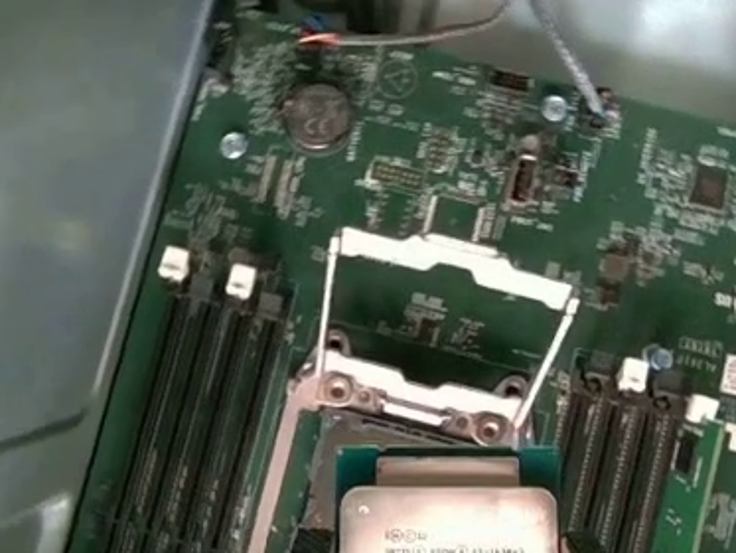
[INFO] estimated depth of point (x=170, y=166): 25 centimetres
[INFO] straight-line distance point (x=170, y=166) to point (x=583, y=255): 13 centimetres
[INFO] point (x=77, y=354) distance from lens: 22 centimetres
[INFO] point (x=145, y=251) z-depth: 24 centimetres
